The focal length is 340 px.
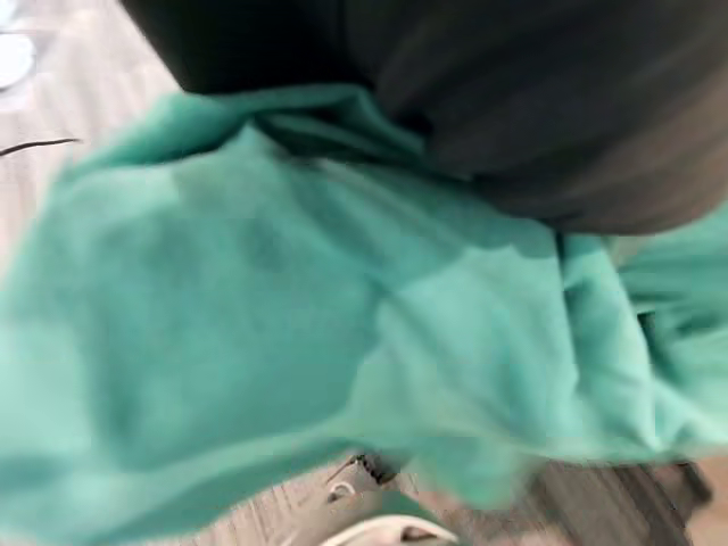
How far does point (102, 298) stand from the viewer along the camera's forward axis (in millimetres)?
82

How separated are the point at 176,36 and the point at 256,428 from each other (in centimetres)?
8.8

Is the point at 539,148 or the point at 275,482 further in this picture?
the point at 275,482

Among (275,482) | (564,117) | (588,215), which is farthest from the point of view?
(275,482)

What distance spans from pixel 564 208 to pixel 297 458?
3.76 inches

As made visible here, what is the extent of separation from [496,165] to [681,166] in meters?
0.040

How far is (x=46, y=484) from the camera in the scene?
0.081m

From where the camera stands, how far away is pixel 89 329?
80mm

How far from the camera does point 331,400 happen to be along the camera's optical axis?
92 mm

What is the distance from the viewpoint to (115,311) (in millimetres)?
83

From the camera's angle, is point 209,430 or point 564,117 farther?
point 209,430

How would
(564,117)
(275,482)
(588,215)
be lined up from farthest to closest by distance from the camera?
1. (275,482)
2. (588,215)
3. (564,117)

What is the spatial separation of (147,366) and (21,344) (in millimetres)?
25

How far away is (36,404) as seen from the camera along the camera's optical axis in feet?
0.248

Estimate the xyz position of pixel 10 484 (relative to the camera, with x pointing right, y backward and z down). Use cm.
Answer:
(-8.3, -7.7, 4.6)

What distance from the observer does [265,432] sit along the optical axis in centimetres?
9.3

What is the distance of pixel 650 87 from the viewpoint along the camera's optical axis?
0.048 metres

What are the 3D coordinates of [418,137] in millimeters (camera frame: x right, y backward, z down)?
(9, -73, -31)

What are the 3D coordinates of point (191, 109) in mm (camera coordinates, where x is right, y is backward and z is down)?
(-40, -75, -38)

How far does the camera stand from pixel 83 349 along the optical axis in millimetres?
80

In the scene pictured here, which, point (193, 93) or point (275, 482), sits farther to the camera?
point (275, 482)

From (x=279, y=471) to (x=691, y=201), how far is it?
0.417ft

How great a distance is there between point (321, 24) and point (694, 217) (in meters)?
0.095
